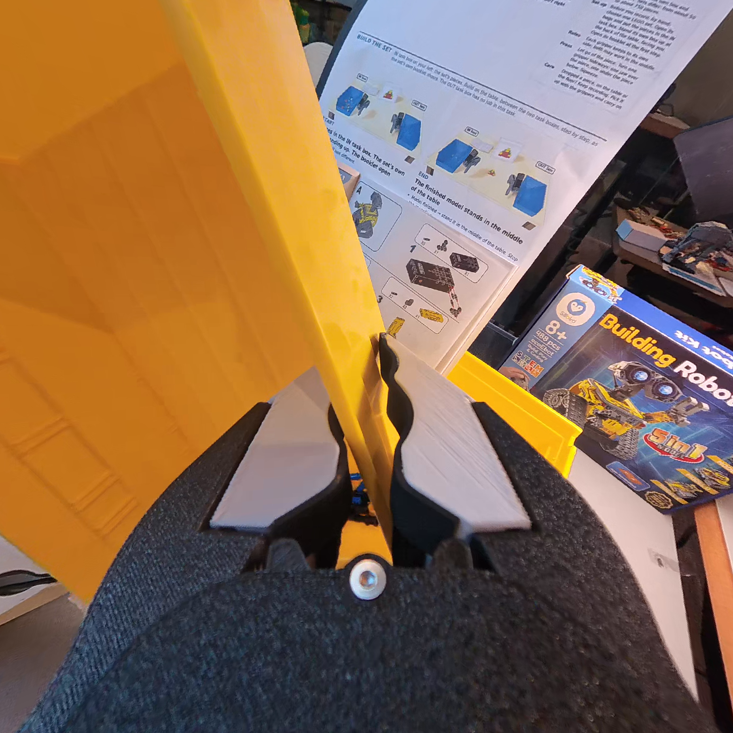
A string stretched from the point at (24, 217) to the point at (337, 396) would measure 214 millimetres.
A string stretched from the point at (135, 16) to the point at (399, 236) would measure 218 millimetres.
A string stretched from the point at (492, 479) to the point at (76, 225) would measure 241 millimetres.
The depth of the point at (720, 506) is 429 millimetres.
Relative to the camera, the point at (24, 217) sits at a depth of 178 millimetres.
